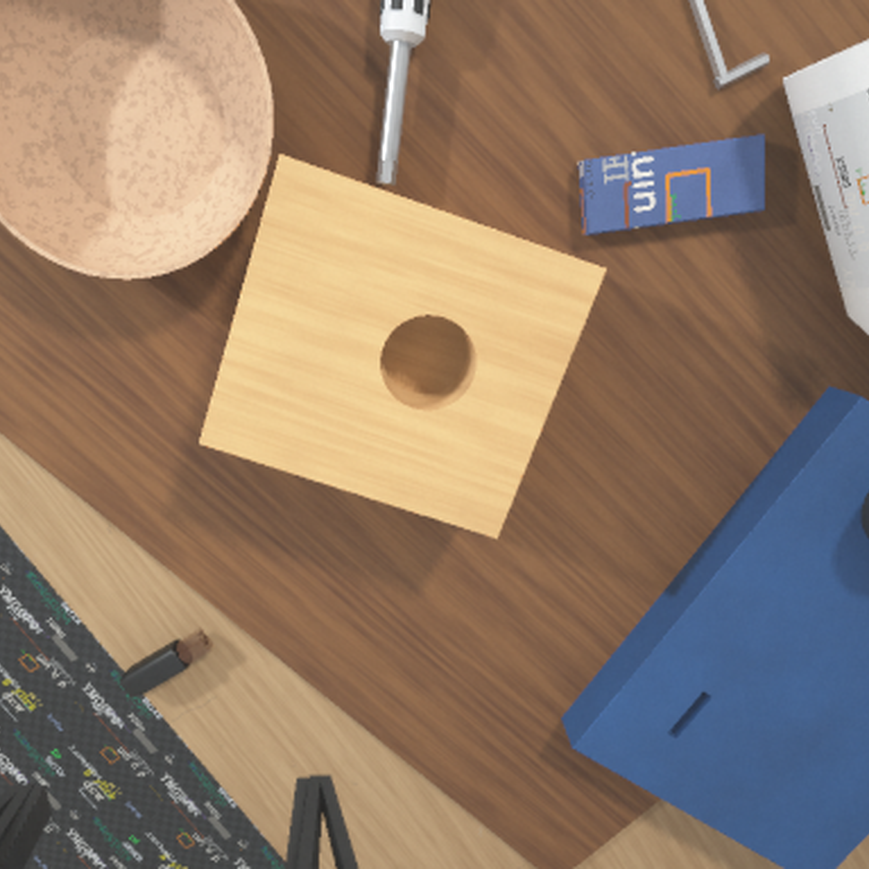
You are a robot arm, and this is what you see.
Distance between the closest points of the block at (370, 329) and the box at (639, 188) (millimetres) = 14 mm
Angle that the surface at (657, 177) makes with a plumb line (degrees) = 90 degrees
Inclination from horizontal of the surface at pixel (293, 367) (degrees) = 0 degrees
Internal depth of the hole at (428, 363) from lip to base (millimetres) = 32 mm
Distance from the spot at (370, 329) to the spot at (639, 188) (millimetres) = 138 mm
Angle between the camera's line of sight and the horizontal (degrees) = 75 degrees
